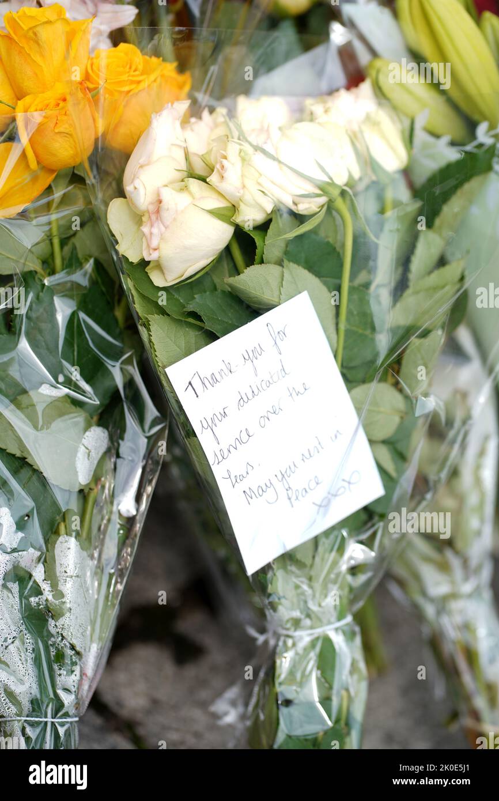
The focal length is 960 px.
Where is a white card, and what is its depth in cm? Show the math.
Pixel: (277, 429)
Edge pixels: (253, 321), (303, 540)
Apparent span = √((303 − 253)² + (540 − 321)²) = 225 px
Physical span ≈ 11.9 cm
Depth = focal length × physical span ÷ apparent span = 960 × 11.9 ÷ 225 = 50.8 cm
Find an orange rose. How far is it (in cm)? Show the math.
Pixel: (131, 91)
Edge pixels: (110, 147), (146, 55)
Apparent span = √((146 − 110)² + (147 − 55)²) = 99 px
Physical span ≈ 5.1 cm
Depth = focal length × physical span ÷ apparent span = 960 × 5.1 ÷ 99 = 49.5 cm
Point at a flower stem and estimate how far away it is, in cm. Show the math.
Pixel: (345, 273)
Edge pixels: (340, 367), (342, 198)
Apparent span = √((342 − 340)² + (367 − 198)²) = 169 px
Physical span ≈ 8.9 cm
Depth = focal length × physical span ÷ apparent span = 960 × 8.9 ÷ 169 = 50.6 cm
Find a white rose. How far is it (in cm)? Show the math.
Pixel: (157, 158)
Edge pixels: (135, 211), (182, 100)
Apparent span = √((182 − 135)² + (211 − 100)²) = 121 px
Physical span ≈ 6.0 cm
Depth = focal length × physical span ÷ apparent span = 960 × 6.0 ÷ 121 = 47.6 cm
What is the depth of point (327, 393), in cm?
51.2
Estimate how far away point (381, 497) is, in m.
0.55
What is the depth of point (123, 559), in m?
0.54
